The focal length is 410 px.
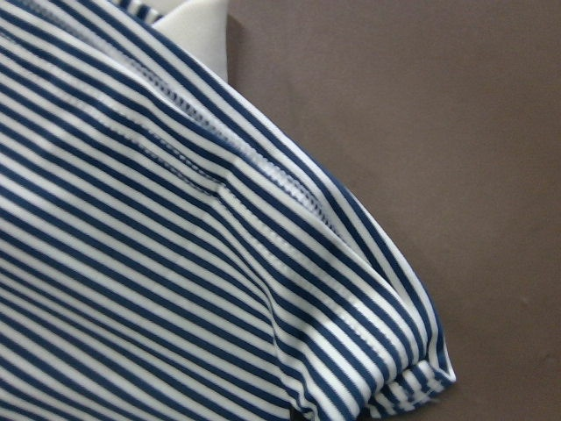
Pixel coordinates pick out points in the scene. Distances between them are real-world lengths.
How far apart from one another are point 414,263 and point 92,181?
0.122m

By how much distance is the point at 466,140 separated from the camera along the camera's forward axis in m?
0.156

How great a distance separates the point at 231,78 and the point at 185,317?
0.297 ft

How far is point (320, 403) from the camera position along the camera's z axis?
13.3 cm

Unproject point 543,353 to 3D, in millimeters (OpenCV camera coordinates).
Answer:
(100, 55, 154)

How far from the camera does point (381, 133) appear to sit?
155 mm

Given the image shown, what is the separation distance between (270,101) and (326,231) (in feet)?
0.179

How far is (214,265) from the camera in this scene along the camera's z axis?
148mm

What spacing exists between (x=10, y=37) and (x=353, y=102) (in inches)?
5.03

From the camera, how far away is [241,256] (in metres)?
0.145

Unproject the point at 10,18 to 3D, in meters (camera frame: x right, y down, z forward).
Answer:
(-0.098, -0.069, 0.145)

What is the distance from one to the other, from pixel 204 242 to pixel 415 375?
89 millimetres

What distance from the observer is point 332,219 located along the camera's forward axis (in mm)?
143

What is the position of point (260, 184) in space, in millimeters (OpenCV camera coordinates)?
(-7, -9, 141)

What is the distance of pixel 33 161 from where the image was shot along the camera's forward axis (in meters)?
0.144

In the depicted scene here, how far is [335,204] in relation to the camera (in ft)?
0.469

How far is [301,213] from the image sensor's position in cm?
13.9

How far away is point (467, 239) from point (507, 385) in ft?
0.187
